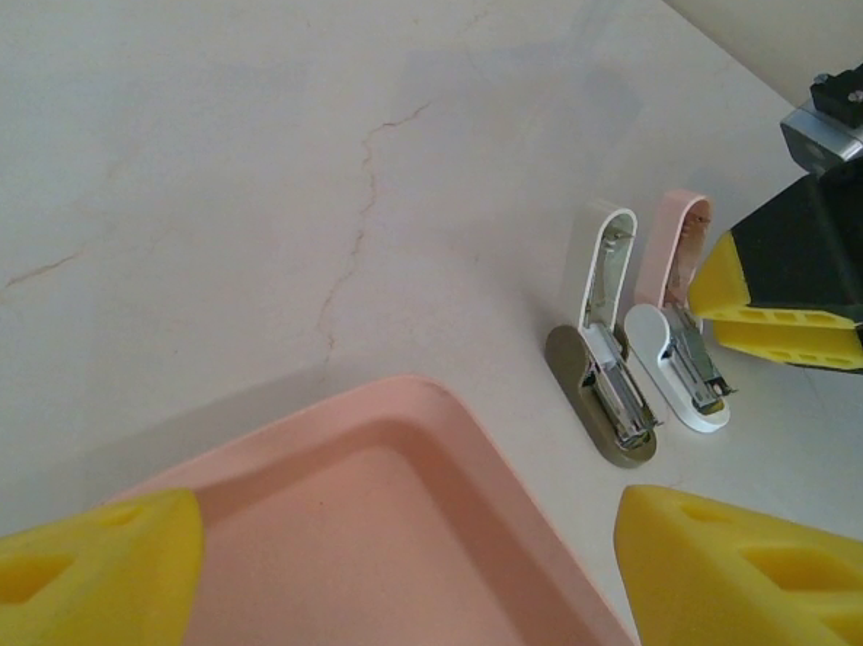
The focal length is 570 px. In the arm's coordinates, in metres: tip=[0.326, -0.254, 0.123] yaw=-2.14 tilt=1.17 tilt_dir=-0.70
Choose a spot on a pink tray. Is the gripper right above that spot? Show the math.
Pink tray: pixel (371, 525)
Going straight down, the gripper lands at: (303, 637)
Offset right in the image ≈ 0.020 m
Offset up in the image ≈ 0.035 m
Image right, in the arm's axes = (cos(yaw), sin(yaw)) = (cos(-2.14), sin(-2.14)) = (-0.539, -0.842)
Image up, in the arm's axes = (-sin(yaw), cos(yaw)) = (0.842, -0.539)
Move = offset right × image right + offset up × image up = 0.020 × (-0.539, -0.842) + 0.035 × (0.842, -0.539) = (0.019, -0.036) m
Target = tip + move = (0.326, -0.254) + (0.019, -0.036) = (0.345, -0.290) m
Distance to move = √(0.019² + (-0.036)²) = 0.041 m
Lined up (within 0.02 m)? 0.041 ≥ 0.02, so no
